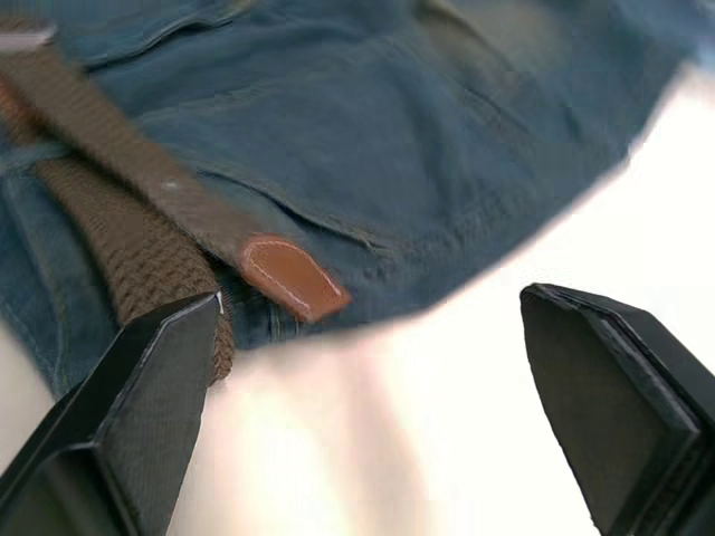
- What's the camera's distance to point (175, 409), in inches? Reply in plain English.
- Point (175, 409) lies at roughly 3.0 in from the camera.
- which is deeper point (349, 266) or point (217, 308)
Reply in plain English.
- Out of point (349, 266) and point (217, 308), the one further from the camera is point (349, 266).
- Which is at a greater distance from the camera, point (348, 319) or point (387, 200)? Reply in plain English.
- Of point (348, 319) and point (387, 200), the more remote from the camera is point (387, 200).
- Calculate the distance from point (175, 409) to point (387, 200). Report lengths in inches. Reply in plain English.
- The distance separating point (175, 409) and point (387, 200) is roughly 5.7 in.
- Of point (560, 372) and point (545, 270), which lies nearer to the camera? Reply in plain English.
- Checking point (560, 372) against point (545, 270), the one with less depth is point (560, 372).
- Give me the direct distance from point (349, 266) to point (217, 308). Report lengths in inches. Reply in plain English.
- A straight line from point (349, 266) to point (217, 308) would be 3.5 in long.
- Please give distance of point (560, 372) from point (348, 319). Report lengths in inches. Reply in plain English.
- distance from point (560, 372) to point (348, 319) is roughly 3.9 in
